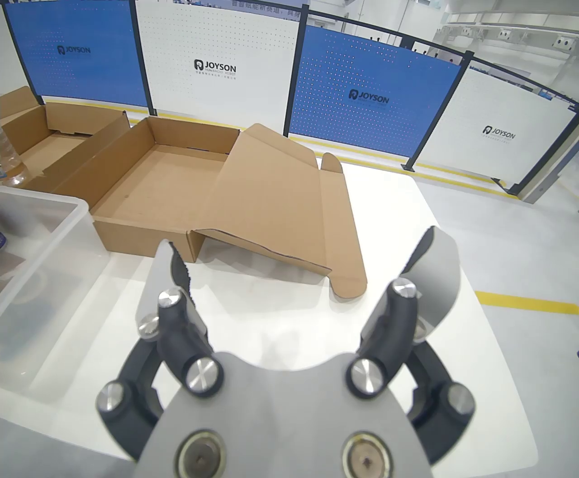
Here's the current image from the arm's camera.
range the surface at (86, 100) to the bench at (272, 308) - 3.377 m
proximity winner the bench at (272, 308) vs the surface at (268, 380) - the surface at (268, 380)
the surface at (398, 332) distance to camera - 0.069 m
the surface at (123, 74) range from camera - 2.058 m
